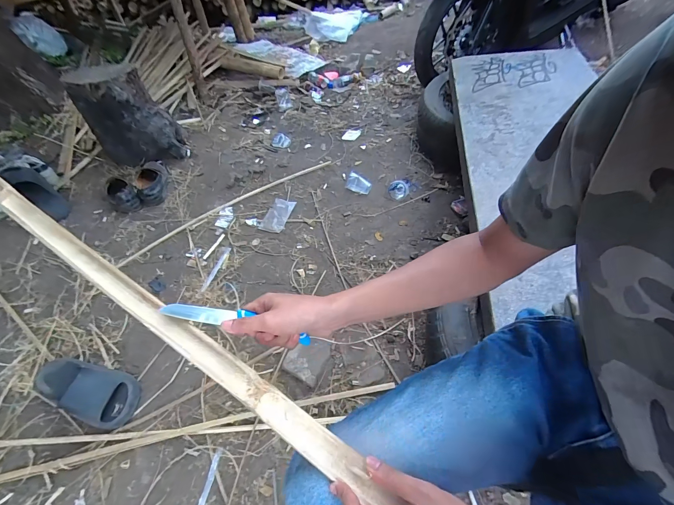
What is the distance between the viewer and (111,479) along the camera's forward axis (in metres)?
0.709

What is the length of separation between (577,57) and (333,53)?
5.612 ft

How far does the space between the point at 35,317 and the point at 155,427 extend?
1.778 feet

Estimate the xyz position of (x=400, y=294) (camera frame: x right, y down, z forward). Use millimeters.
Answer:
(78, 51, 381)

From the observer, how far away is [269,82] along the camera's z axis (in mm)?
1795

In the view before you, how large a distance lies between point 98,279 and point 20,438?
696 millimetres

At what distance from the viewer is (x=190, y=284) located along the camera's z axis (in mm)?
1008

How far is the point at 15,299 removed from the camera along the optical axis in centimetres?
96.4

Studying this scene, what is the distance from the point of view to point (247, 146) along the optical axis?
1413 millimetres

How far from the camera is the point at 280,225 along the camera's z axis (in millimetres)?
1123

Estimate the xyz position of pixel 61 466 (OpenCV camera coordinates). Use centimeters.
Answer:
(-64.0, 49.6, 72.1)

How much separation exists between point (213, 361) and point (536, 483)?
0.391 meters

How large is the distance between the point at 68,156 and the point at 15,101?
17.32 inches

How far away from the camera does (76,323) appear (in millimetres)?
914

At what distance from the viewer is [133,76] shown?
46.06 inches

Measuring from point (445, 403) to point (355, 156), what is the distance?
1.143m

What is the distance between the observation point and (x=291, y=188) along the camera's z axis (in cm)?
123.0

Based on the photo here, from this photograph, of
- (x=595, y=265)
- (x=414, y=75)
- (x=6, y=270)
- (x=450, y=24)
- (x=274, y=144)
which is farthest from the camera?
(x=414, y=75)

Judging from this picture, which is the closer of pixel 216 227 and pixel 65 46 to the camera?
pixel 216 227

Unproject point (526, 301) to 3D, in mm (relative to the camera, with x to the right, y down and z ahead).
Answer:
(365, 94, 599)

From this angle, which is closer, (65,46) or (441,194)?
(441,194)

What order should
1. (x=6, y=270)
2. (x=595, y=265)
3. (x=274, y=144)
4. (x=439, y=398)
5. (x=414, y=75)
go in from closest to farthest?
(x=595, y=265) → (x=439, y=398) → (x=6, y=270) → (x=274, y=144) → (x=414, y=75)

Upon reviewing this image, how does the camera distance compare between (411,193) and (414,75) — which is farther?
(414,75)
